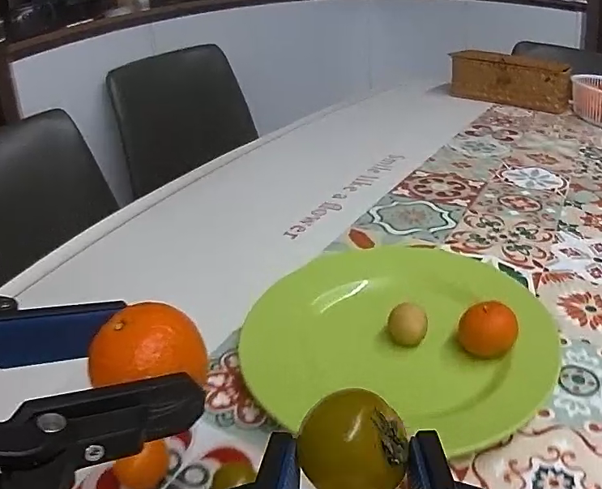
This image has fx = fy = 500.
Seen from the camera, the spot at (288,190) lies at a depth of 0.622 metres.
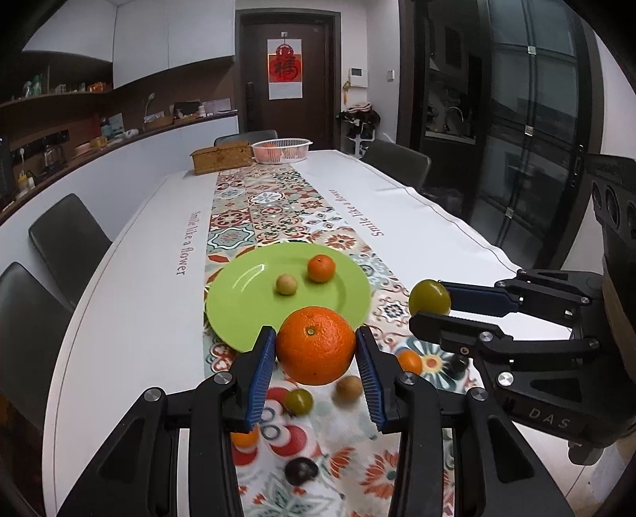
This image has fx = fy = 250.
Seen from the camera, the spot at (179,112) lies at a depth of 1.498 metres.
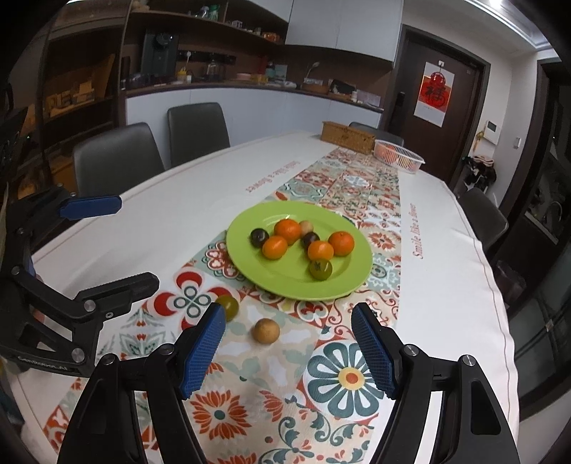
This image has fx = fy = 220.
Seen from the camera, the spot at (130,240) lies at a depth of 0.298 metres.
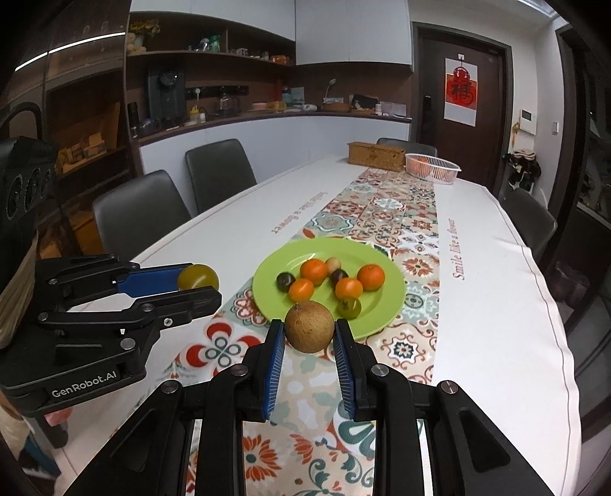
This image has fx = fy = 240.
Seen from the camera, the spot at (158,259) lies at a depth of 0.426 metres.
